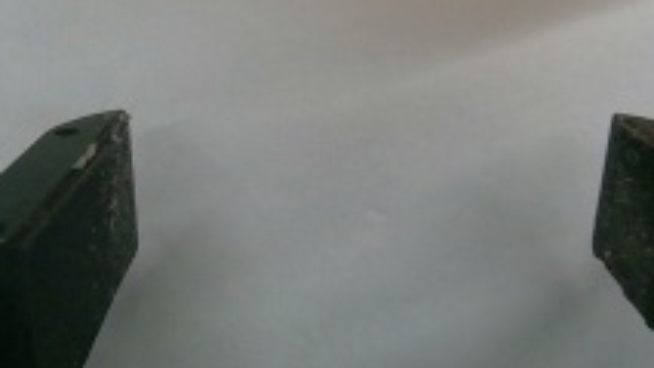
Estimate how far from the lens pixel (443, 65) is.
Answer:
It's roughly 126 mm from the lens.
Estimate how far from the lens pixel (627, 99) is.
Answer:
It's roughly 124 mm from the lens.
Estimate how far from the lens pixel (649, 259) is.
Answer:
It's roughly 86 mm from the lens.
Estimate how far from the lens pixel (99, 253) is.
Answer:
It's roughly 81 mm from the lens.
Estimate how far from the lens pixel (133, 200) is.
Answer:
It's roughly 105 mm from the lens.
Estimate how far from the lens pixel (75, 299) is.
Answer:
It's roughly 74 mm from the lens.
